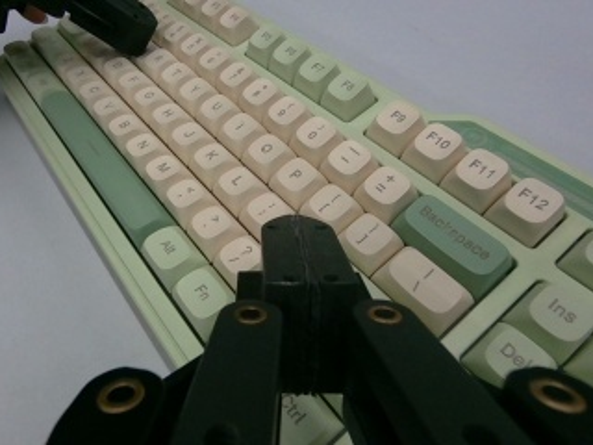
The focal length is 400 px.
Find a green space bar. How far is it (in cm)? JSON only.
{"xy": [139, 214], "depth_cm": 15.9}
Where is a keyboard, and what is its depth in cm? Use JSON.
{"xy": [219, 134], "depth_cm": 18.1}
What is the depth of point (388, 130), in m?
0.16
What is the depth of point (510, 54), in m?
0.23
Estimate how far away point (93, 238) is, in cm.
17.1
